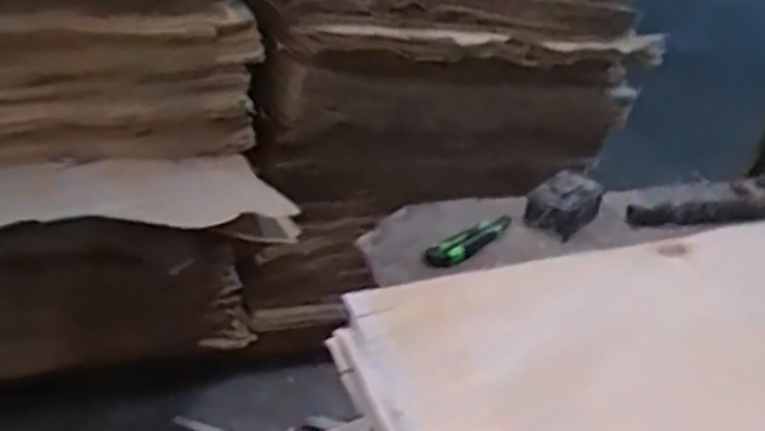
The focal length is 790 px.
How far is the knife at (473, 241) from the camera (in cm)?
112.8
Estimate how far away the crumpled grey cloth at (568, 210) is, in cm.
118.7
